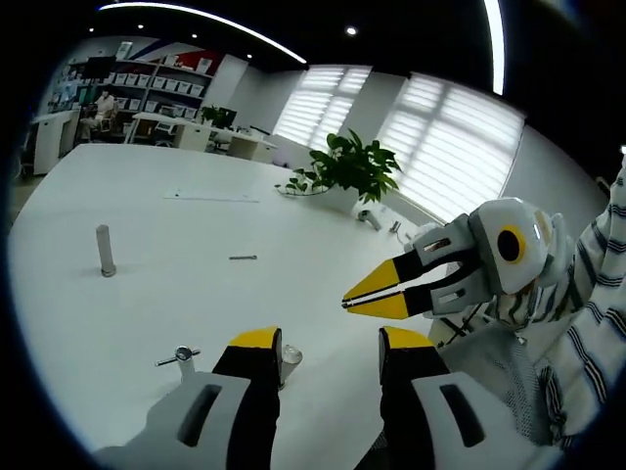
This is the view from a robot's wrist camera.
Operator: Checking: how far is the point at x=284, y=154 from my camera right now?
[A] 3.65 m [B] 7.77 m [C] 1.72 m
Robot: [A]
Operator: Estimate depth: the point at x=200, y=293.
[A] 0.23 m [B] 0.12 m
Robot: [A]
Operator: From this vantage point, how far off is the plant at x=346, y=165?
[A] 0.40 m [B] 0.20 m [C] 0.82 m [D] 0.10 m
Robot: [C]
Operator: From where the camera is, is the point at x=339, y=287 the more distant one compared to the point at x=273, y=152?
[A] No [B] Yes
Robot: [A]
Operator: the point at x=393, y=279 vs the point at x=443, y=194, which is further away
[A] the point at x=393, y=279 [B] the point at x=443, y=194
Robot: [B]
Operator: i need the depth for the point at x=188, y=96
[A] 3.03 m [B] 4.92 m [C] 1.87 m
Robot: [A]
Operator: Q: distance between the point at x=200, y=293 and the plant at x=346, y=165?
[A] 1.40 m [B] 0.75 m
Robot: [B]
